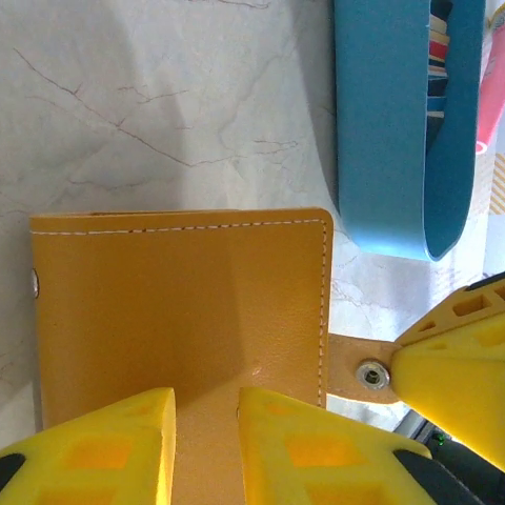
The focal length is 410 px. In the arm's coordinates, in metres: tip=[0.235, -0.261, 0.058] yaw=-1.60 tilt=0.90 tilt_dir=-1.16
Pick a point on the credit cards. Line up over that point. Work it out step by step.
Credit cards: pixel (440, 53)
Going straight down, the gripper lands at: (182, 400)
Error right in the image ≈ 0.200 m
Error up in the image ≈ 0.129 m
Image right, in the arm's axes = (cos(yaw), sin(yaw)) = (cos(-1.60), sin(-1.60)) = (-0.029, -1.000)
Image up, in the arm's axes = (-sin(yaw), cos(yaw)) = (1.000, -0.029)
Move = error right × image right + error up × image up = 0.200 × (-0.029, -1.000) + 0.129 × (1.000, -0.029) = (0.123, -0.204) m
Target = tip + move = (0.235, -0.261) + (0.123, -0.204) = (0.358, -0.465) m
Distance to move = √(0.123² + (-0.204)²) = 0.238 m
Lined up before the move (within 0.02 m)? 0.238 ≥ 0.02, so no
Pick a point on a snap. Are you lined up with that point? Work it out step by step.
Snap: pixel (370, 374)
Going straight down, the gripper lands at: (182, 400)
Error right in the image ≈ 0.061 m
Error up in the image ≈ -0.008 m (measured in the arm's xy plane; from this camera angle, the point appears above the landing spot)
Image right, in the arm's axes = (cos(yaw), sin(yaw)) = (cos(-1.60), sin(-1.60)) = (-0.029, -1.000)
Image up, in the arm's axes = (-sin(yaw), cos(yaw)) = (1.000, -0.029)
Move = error right × image right + error up × image up = 0.061 × (-0.029, -1.000) + (-0.008) × (1.000, -0.029) = (-0.010, -0.061) m
Target = tip + move = (0.235, -0.261) + (-0.010, -0.061) = (0.225, -0.322) m
Distance to move = √((-0.010)² + (-0.061)²) = 0.062 m
Lined up (within 0.02 m)? 0.062 ≥ 0.02, so no
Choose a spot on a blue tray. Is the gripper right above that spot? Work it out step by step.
Blue tray: pixel (378, 126)
Going straight down, the gripper lands at: (182, 400)
Error right in the image ≈ 0.127 m
Error up in the image ≈ 0.080 m
Image right, in the arm's axes = (cos(yaw), sin(yaw)) = (cos(-1.60), sin(-1.60)) = (-0.029, -1.000)
Image up, in the arm's axes = (-sin(yaw), cos(yaw)) = (1.000, -0.029)
Move = error right × image right + error up × image up = 0.127 × (-0.029, -1.000) + 0.080 × (1.000, -0.029) = (0.076, -0.129) m
Target = tip + move = (0.235, -0.261) + (0.076, -0.129) = (0.311, -0.390) m
Distance to move = √(0.076² + (-0.129)²) = 0.150 m
Lined up (within 0.02 m)? 0.150 ≥ 0.02, so no
